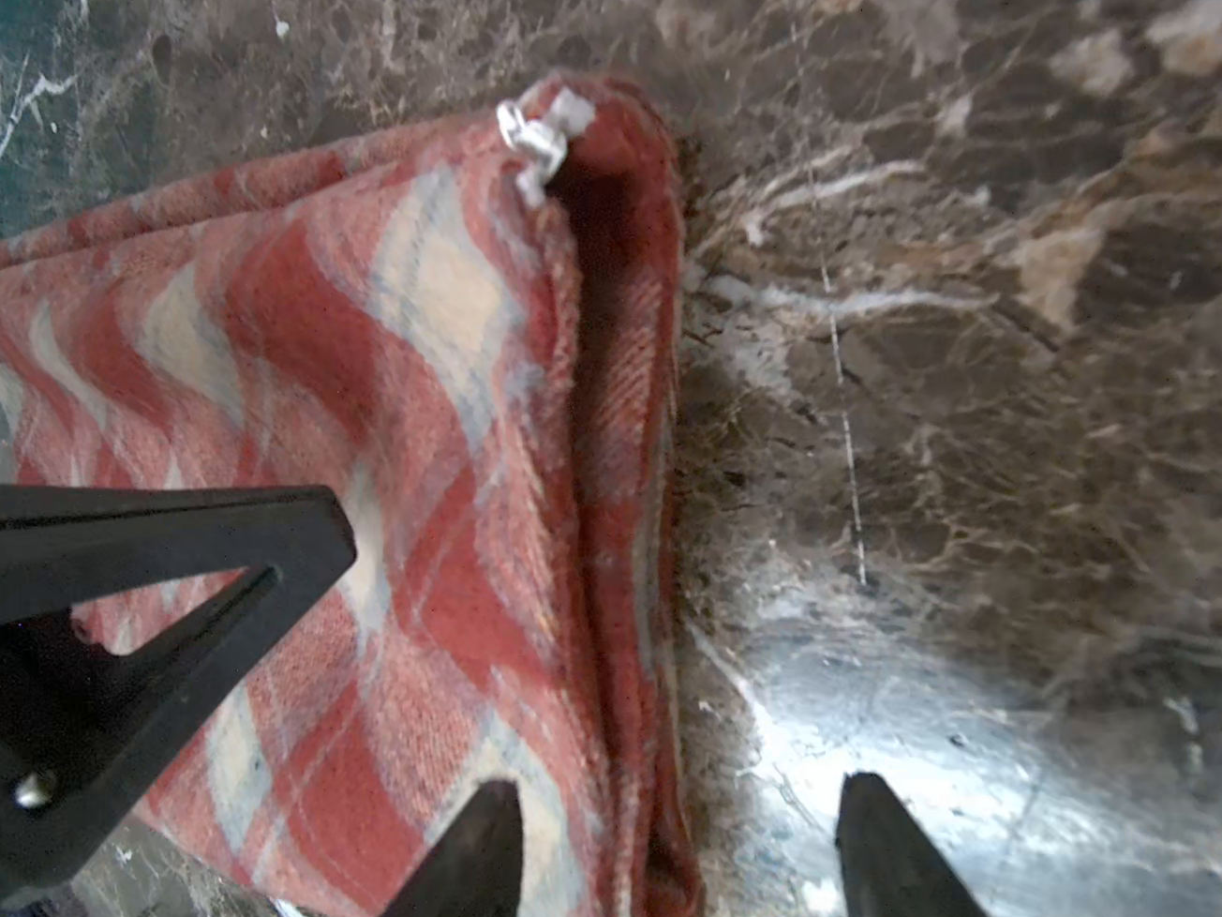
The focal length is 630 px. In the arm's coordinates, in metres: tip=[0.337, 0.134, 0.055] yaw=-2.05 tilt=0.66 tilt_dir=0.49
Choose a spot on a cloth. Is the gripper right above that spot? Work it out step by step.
Cloth: pixel (348, 318)
Going straight down, the gripper lands at: (796, 684)
Error right in the picture ≈ -0.094 m
Error up in the picture ≈ 0.073 m
Picture right, in the arm's axes = (cos(yaw), sin(yaw)) = (cos(-2.05), sin(-2.05)) = (-0.461, -0.887)
Picture up, in the arm's axes = (-sin(yaw), cos(yaw)) = (0.887, -0.461)
Move = error right × picture right + error up × picture up = -0.094 × (-0.461, -0.887) + 0.073 × (0.887, -0.461) = (0.108, 0.050) m
Goal = tip + move = (0.337, 0.134) + (0.108, 0.050) = (0.445, 0.184) m
Length of the move = √(0.108² + 0.050²) = 0.119 m
Lined up (within 0.02 m)? 0.119 ≥ 0.02, so no
